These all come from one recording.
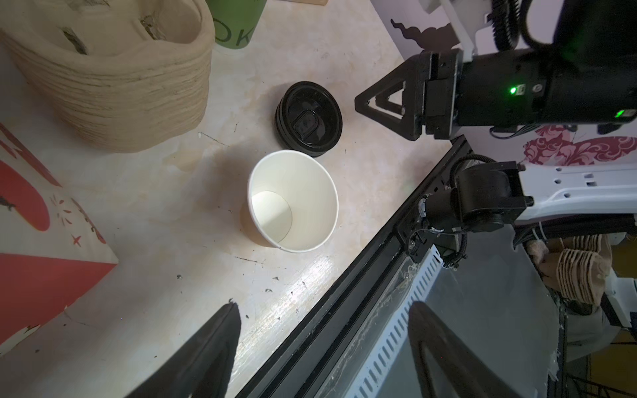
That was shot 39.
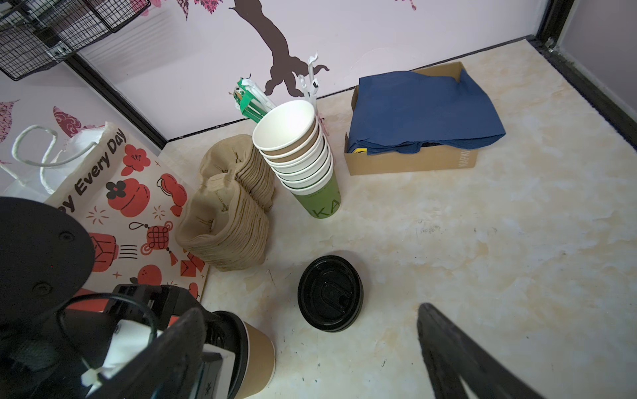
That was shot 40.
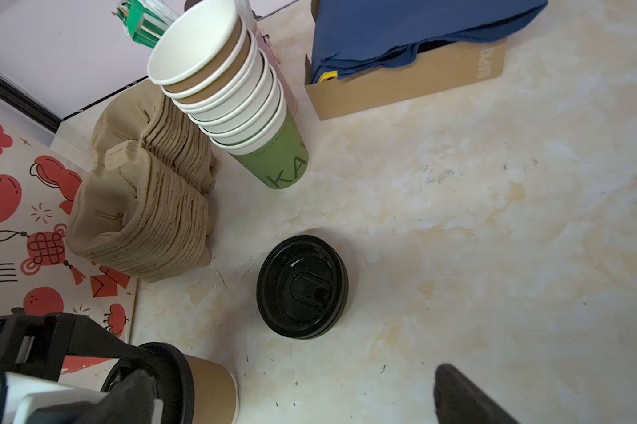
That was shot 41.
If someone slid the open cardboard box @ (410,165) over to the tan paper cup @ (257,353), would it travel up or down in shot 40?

Down.

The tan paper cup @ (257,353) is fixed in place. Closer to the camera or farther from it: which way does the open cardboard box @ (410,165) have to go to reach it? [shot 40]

Closer.

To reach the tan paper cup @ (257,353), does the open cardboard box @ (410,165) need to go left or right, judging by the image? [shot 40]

Left.

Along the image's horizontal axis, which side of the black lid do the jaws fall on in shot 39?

Right.

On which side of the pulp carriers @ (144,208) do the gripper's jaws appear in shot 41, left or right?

Right.

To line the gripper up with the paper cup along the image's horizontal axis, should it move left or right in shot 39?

Left.

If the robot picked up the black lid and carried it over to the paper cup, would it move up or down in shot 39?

Down.

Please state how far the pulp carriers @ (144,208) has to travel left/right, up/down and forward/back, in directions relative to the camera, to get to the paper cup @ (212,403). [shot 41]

6.9 cm right; 15.3 cm down; 2.6 cm back.

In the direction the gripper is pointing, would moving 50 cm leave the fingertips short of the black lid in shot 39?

Nope.

